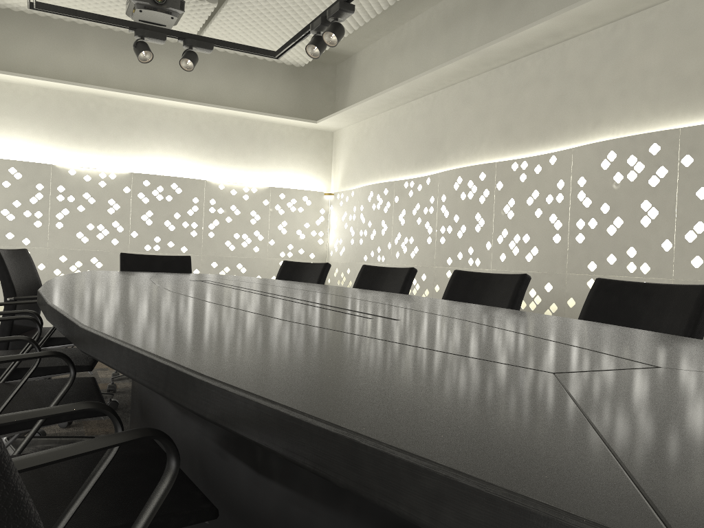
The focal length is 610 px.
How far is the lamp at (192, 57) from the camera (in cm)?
372.9
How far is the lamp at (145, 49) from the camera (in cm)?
359.2
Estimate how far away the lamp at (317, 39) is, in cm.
334.0
